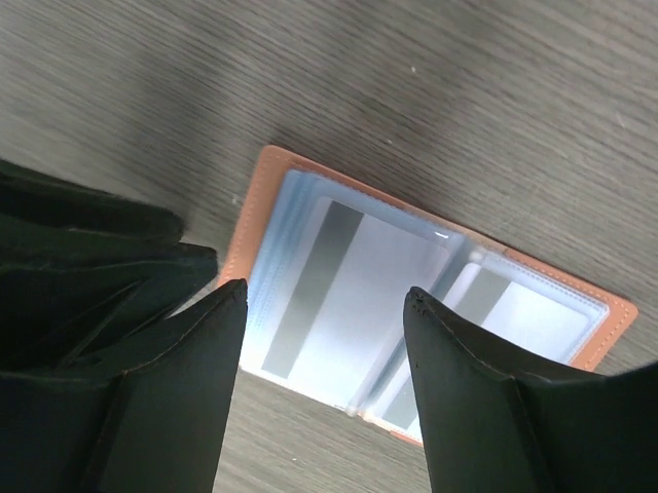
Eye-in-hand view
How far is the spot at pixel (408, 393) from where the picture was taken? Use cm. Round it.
17
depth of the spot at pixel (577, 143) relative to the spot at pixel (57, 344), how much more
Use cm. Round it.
3
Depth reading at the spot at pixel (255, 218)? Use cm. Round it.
17
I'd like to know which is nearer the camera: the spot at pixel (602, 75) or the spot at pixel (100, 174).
spot at pixel (602, 75)
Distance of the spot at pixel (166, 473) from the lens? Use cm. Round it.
8
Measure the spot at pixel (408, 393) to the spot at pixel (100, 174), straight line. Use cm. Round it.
16
